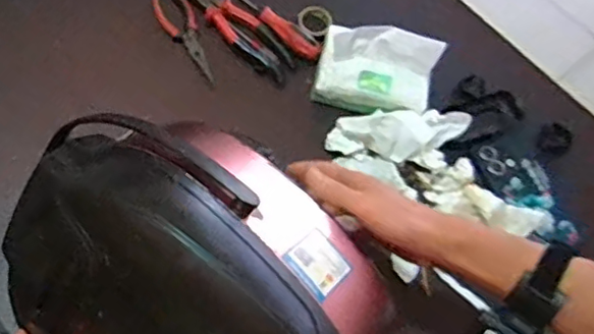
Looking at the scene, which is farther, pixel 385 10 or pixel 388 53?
pixel 385 10

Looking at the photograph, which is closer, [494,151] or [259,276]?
[259,276]

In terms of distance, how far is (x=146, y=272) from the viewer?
0.44 meters

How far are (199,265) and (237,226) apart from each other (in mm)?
44

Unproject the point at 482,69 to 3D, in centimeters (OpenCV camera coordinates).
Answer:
(26.3, -14.1, 92.2)

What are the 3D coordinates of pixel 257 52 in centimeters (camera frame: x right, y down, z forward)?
(-5.5, -15.5, 81.6)

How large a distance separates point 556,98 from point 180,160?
0.63m

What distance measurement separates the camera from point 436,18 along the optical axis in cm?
91.5

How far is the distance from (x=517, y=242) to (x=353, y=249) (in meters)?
0.14

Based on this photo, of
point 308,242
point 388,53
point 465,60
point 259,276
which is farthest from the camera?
point 465,60

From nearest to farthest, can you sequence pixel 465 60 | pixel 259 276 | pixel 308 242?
pixel 259 276, pixel 308 242, pixel 465 60

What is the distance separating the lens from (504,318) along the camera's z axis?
54.1cm

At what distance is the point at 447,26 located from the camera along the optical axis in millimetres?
912

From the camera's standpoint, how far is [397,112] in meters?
0.77

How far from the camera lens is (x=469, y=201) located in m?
0.77

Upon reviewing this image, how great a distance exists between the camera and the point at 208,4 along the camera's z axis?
823 millimetres

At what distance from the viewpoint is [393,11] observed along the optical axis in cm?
92.2

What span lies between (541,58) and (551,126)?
4.312 ft

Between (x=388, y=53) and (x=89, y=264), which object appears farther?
(x=388, y=53)

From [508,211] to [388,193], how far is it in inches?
10.50

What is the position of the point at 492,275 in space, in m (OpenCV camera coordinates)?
(0.158, 0.089, 0.531)

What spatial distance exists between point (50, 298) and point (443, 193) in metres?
0.50

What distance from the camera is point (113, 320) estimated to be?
0.45 m
